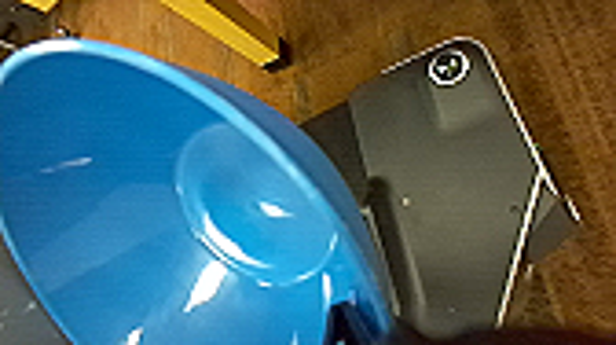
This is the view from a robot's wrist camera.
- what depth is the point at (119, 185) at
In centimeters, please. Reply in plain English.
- The camera is separated from the point at (119, 185) by 17 cm.
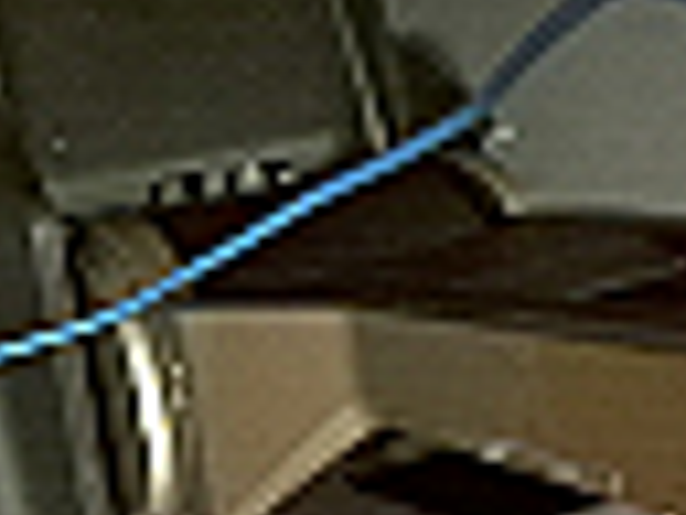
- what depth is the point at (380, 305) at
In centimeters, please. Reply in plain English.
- The camera is separated from the point at (380, 305) by 23 cm.
